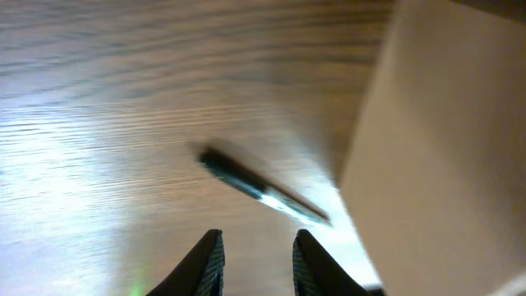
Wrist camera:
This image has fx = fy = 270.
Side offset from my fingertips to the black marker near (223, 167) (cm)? To line the gripper up with the black marker near (223, 167), it needs to move 2.3 centimetres to the left.
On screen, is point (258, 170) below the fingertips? No.
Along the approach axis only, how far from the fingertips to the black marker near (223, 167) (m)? Only counting the approach direction, the black marker near (223, 167) is forward of the fingertip plane by 0.070 metres.
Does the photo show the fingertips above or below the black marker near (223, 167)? In the photo, the fingertips are below the black marker near (223, 167).
